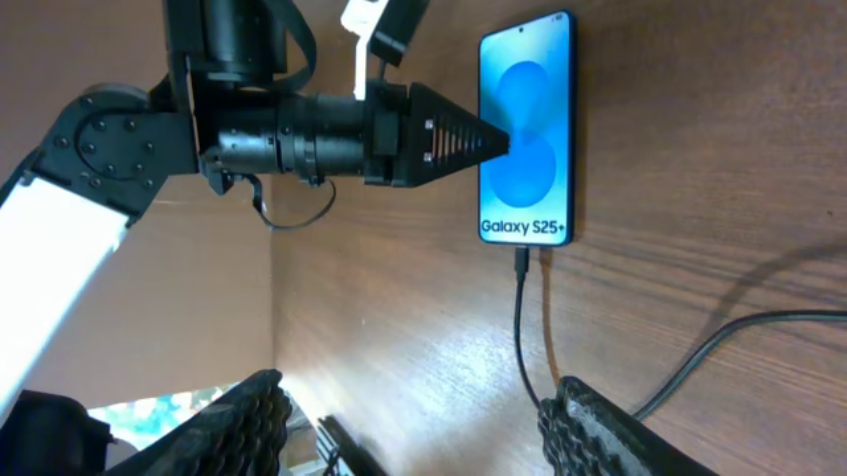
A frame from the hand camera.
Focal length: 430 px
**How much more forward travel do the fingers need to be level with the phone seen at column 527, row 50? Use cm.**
26.3 cm

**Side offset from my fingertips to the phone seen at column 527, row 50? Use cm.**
right by 7.5 cm

